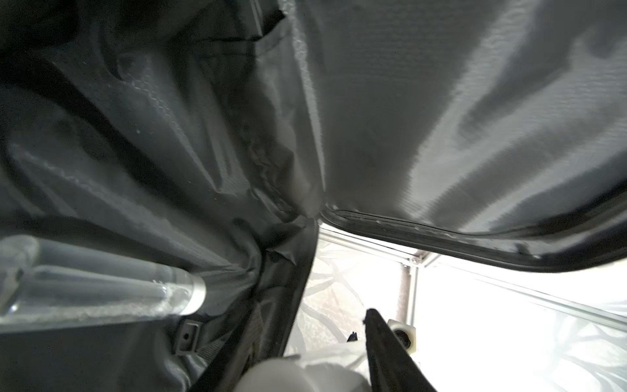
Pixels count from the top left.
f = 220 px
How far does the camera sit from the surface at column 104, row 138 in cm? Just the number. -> 12.5
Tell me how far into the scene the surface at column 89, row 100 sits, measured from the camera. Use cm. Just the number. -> 12.7
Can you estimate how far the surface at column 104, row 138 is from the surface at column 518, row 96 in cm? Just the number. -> 25.8
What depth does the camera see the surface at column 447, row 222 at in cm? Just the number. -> 28.9
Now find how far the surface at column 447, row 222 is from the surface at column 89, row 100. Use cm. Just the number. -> 35.7
